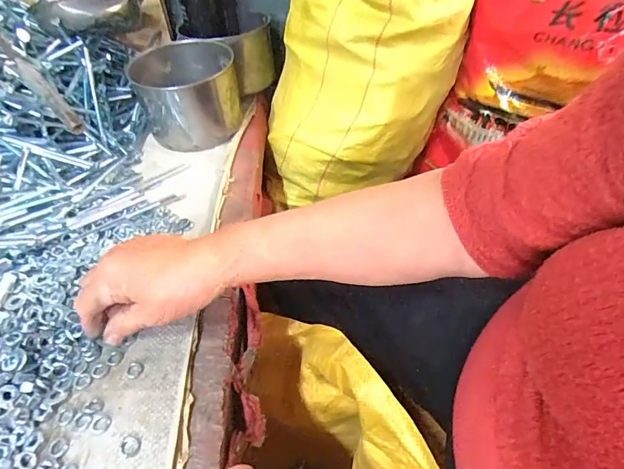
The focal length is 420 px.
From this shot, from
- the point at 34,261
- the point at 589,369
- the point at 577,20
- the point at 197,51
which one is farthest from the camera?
the point at 197,51

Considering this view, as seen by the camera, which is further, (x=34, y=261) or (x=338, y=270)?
(x=34, y=261)

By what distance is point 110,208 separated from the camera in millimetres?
465

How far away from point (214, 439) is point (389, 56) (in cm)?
44.6

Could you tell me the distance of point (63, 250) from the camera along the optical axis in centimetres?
41.3

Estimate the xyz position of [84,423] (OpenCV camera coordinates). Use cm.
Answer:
(-16.6, 13.8, 30.6)

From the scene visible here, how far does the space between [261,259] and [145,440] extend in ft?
0.499

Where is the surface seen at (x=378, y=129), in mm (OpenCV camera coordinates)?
(88, -137, 547)

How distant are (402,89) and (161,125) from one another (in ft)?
1.027

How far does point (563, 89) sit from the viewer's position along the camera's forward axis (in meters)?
0.479

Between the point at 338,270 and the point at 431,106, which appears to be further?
the point at 431,106

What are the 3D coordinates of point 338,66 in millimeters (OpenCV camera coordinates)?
(34, -212, 529)

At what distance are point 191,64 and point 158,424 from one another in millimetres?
480

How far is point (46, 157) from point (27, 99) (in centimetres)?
7.1

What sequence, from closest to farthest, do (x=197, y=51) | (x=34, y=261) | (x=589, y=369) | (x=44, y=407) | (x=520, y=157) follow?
(x=589, y=369)
(x=520, y=157)
(x=44, y=407)
(x=34, y=261)
(x=197, y=51)

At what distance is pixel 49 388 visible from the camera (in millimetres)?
324

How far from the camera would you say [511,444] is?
24.9cm

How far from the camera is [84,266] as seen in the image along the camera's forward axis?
396 mm

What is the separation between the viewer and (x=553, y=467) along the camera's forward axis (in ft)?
0.712

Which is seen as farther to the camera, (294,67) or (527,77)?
(294,67)

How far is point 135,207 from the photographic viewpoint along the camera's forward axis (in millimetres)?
471

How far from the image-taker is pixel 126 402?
1.039ft

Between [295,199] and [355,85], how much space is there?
18.0cm
